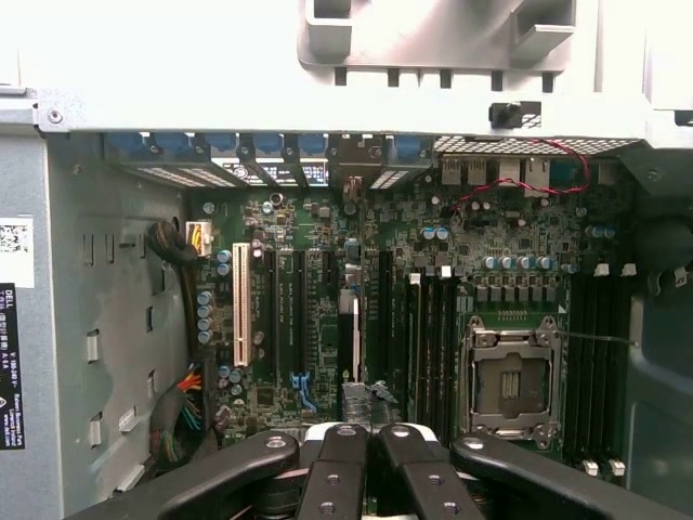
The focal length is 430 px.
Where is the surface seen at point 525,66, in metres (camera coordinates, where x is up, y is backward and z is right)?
(0.151, -0.322, 0.137)

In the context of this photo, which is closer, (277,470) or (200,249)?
(277,470)

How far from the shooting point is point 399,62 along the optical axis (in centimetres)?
31.7

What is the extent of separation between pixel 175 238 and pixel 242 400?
12.9cm

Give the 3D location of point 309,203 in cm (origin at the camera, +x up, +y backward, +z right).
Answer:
(4.4, -30.5, -2.6)

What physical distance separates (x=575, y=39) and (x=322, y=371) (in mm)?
318

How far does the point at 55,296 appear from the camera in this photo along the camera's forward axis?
16.3 centimetres

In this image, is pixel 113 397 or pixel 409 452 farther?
pixel 113 397

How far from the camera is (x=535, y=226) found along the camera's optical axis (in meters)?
0.31

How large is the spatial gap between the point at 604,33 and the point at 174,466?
425 mm

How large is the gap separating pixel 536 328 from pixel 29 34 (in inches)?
16.59

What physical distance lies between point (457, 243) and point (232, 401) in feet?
0.66

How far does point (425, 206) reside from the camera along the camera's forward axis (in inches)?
12.09

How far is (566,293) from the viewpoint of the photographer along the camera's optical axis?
316 mm

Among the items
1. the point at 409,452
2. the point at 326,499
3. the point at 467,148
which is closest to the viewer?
the point at 326,499

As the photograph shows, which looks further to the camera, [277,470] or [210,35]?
[210,35]

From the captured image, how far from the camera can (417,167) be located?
0.20 meters

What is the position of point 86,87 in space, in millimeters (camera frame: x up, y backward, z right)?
(63, -150, -92)

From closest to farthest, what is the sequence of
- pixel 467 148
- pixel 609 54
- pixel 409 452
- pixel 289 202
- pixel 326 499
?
pixel 326 499 < pixel 409 452 < pixel 467 148 < pixel 289 202 < pixel 609 54

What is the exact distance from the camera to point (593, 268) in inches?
12.06

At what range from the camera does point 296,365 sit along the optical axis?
31.1 cm

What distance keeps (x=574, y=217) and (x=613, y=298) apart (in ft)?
0.22

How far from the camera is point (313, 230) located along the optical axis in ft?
1.00
